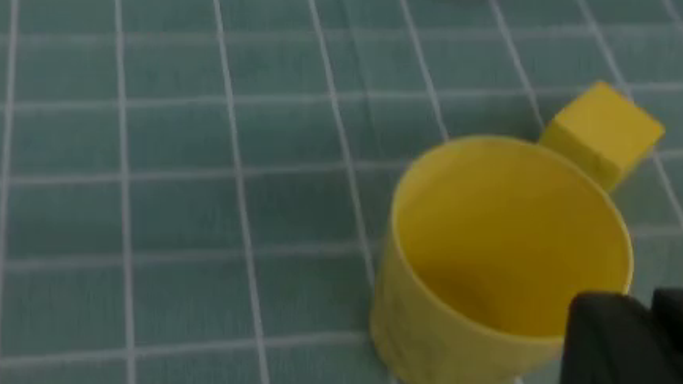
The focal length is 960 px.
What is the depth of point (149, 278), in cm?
38.7
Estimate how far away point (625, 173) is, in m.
0.42
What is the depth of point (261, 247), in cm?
40.2
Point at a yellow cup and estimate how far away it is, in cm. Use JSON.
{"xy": [503, 229], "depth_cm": 36.8}
